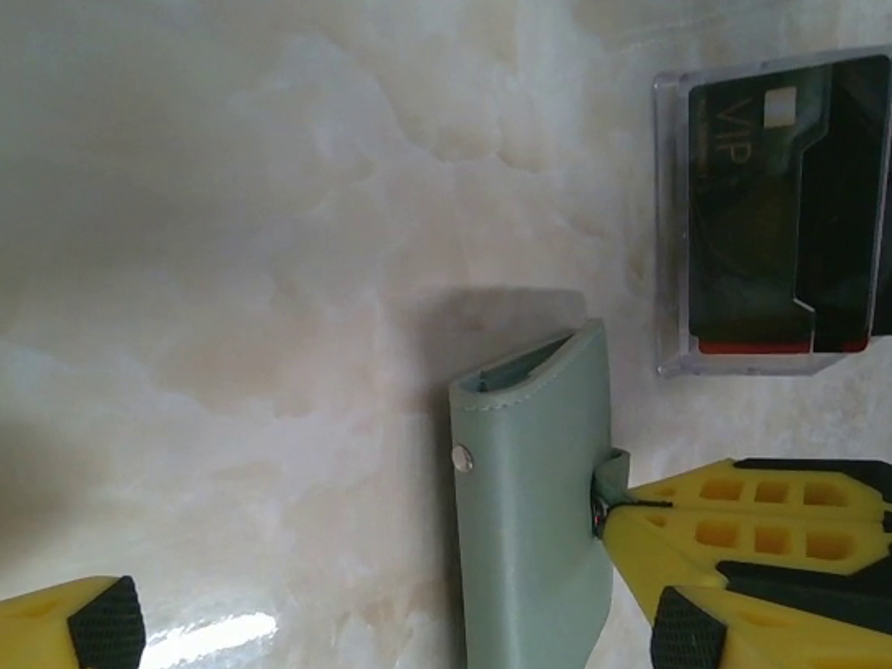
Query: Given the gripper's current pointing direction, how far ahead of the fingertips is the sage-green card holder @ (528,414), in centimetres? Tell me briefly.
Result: Roughly 6.2 centimetres.
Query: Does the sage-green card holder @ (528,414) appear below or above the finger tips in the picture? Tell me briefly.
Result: In the picture, the sage-green card holder @ (528,414) is above the finger tips.
